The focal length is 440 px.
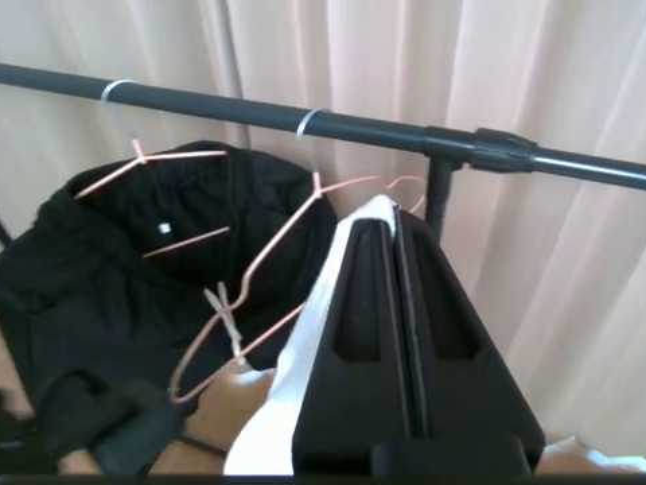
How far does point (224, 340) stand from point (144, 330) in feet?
0.431

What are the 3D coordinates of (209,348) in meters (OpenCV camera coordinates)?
(-0.169, 0.158, 0.670)

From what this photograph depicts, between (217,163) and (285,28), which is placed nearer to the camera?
(217,163)

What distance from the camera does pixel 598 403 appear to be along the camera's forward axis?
3.476 ft

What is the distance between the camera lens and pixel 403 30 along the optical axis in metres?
0.689

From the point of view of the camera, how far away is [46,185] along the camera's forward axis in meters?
1.319

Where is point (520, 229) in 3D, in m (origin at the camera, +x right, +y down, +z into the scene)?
(0.391, -0.027, 0.830)

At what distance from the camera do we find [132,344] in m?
0.578

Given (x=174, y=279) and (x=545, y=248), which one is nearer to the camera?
(x=174, y=279)

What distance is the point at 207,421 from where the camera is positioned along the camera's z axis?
146.5 centimetres

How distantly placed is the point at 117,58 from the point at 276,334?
64.9cm

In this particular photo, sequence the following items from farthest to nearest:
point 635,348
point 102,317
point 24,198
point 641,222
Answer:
point 24,198, point 635,348, point 641,222, point 102,317

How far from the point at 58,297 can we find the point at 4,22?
0.761 m

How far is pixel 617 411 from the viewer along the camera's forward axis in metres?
1.050

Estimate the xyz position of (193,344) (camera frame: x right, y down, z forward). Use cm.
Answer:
(-18.3, 14.4, 63.6)

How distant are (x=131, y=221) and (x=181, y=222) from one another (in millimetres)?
62

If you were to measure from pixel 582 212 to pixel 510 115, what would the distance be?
0.226 m

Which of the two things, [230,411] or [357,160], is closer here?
[357,160]

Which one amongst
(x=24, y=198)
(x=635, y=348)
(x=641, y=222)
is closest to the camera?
(x=641, y=222)

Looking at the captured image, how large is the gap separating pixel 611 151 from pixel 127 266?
2.435 ft

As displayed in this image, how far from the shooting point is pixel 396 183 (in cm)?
86.6

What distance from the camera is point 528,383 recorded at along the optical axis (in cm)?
109.8

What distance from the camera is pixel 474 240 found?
90.3 cm
